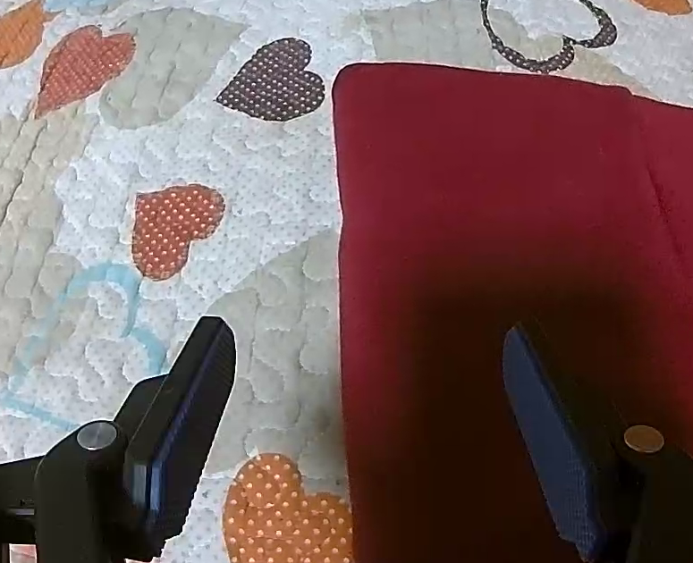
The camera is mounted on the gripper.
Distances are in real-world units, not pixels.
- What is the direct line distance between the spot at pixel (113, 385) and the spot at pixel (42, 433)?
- The spot at pixel (42, 433) lies at a distance from the spot at pixel (113, 385) of about 44 millimetres.
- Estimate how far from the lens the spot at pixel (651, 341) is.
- The distance from the camera to the spot at pixel (651, 341) is 163 millimetres.
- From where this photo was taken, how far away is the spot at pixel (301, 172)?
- The depth of the spot at pixel (301, 172) is 294 millimetres.
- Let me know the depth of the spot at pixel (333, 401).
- Along the camera's viewing axis, the spot at pixel (333, 401) is 227 millimetres out.
